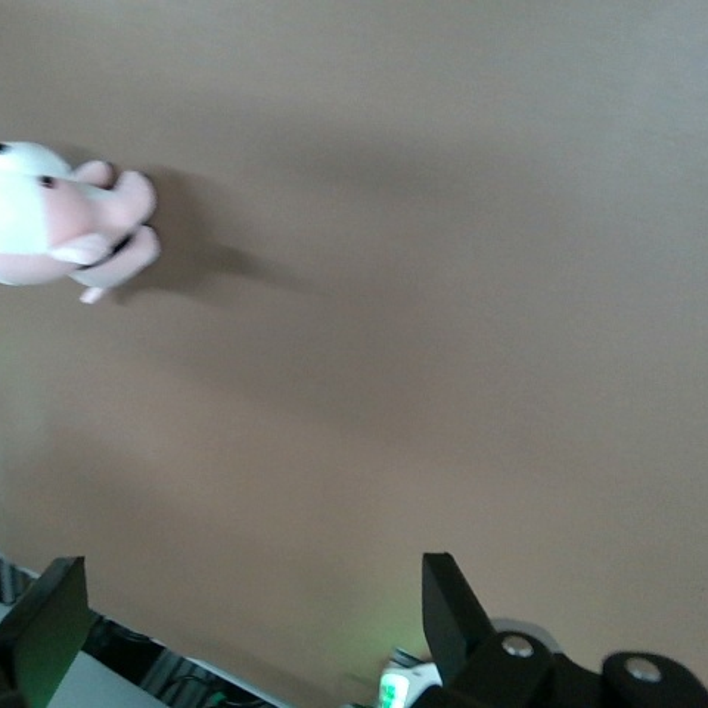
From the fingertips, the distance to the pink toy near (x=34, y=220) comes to 37.7 centimeters.
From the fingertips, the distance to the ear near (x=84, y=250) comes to 35.4 centimeters.
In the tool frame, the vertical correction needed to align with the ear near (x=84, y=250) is 11.0 centimeters up.
